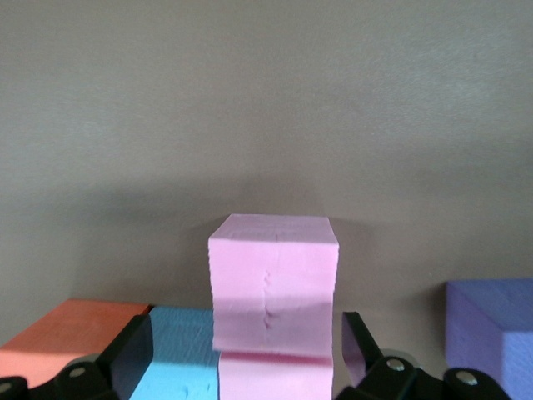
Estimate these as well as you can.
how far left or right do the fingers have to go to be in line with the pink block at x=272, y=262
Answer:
13mm right.
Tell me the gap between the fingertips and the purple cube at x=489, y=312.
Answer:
~128mm.
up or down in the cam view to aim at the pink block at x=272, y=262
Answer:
Up.
